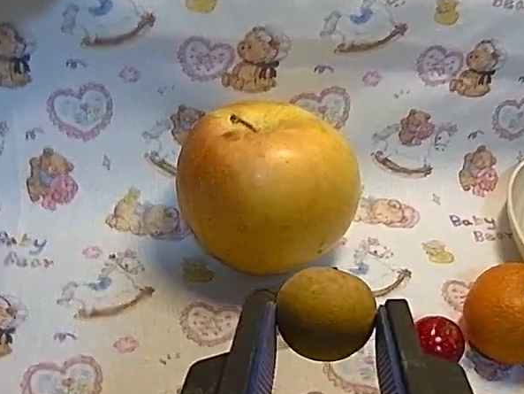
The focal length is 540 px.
From this photo, how wide is the big yellow apple? A rough figure will do.
=> About 9 centimetres
How far into the scene is the small greenish-brown round fruit @ x=323, y=307, counting from the camera? A rough figure will do.
=> About 12 centimetres
Q: distance between the big yellow apple @ x=269, y=183 and the orange @ x=515, y=311? A rough figure will do.
=> About 12 centimetres
